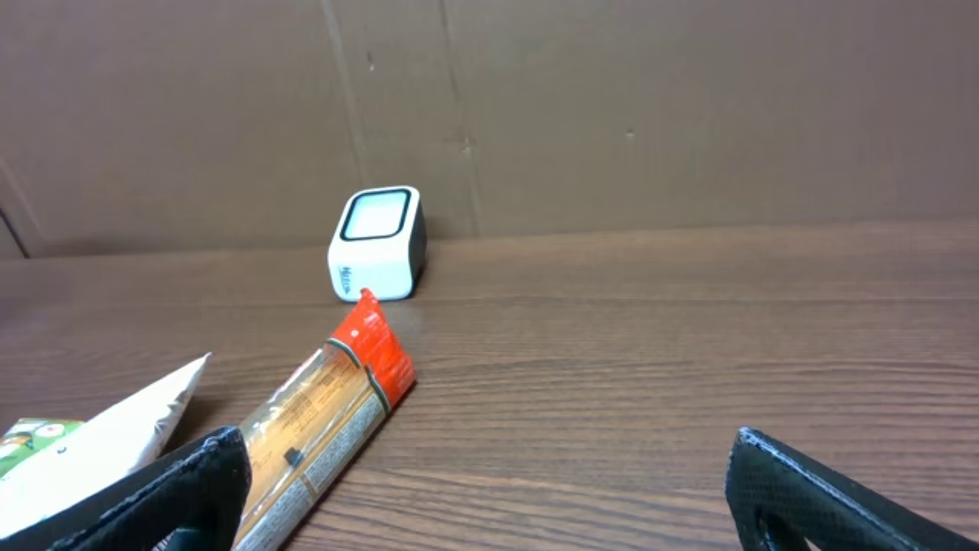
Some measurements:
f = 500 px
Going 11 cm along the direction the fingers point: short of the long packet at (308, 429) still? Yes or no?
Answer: yes
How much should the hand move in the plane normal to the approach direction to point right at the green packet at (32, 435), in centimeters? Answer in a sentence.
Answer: To center the green packet at (32, 435) on the tool axis, the gripper moves 32.7 cm left and 18.2 cm down.
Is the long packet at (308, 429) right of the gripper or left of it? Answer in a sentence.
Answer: Horizontally, the long packet at (308, 429) is offset from the gripper to the left.
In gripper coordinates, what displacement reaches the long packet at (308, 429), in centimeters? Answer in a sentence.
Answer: Using the gripper's own axes, the move from the fingertips to the long packet at (308, 429) is 10.7 cm left, 13.7 cm down and 15.9 cm forward.
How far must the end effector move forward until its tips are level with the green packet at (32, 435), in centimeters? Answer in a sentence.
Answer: Measured along the approach axis, the fingertips are short of the green packet at (32, 435) by 20.0 cm.
